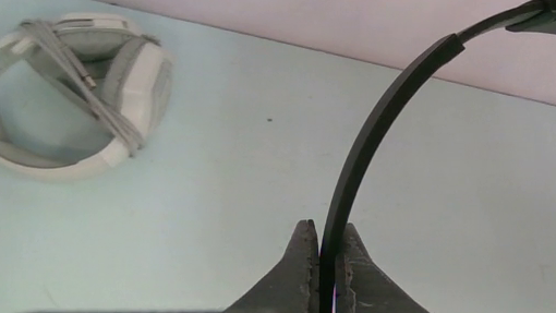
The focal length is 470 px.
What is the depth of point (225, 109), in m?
0.611
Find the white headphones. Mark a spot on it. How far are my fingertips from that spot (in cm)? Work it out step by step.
Where the fingertips would meet: at (329, 233), depth ≈ 14.9 cm
White headphones: at (81, 50), depth ≈ 48.4 cm
Forward = object depth - fingertip depth = 48.4 - 14.9 = 33.5 cm
Right of the fingertips ≈ -26.4 cm
Down from the fingertips ≈ -15.0 cm
Straight-line distance = √(forward² + right² + down²) = √(33.5² + (-26.4)² + (-15.0)²) = 45.2 cm
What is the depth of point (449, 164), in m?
0.705
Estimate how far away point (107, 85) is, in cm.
47.5
